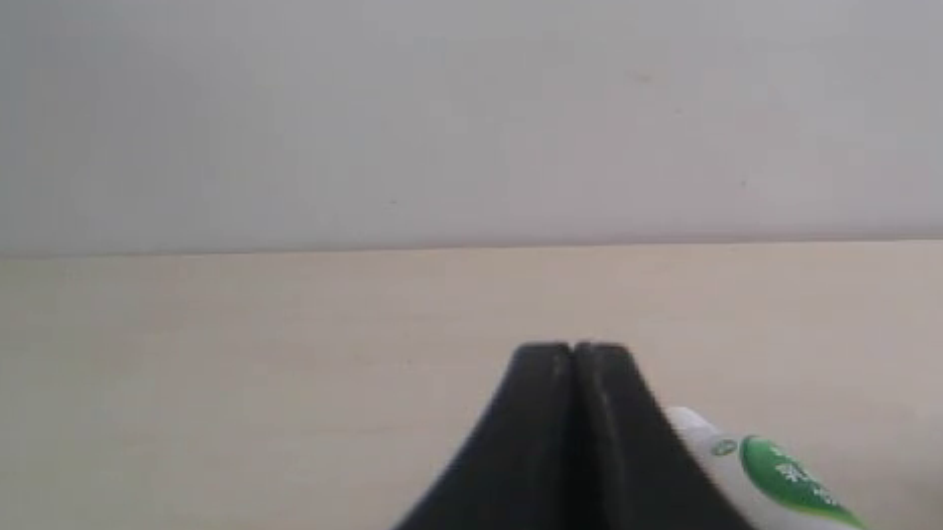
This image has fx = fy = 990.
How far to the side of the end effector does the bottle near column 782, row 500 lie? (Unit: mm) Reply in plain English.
To line the gripper up with the bottle near column 782, row 500, it needs to move 76mm right.
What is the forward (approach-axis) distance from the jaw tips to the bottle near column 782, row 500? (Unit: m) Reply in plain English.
The approach depth from the fingertips to the bottle near column 782, row 500 is about 0.197m.
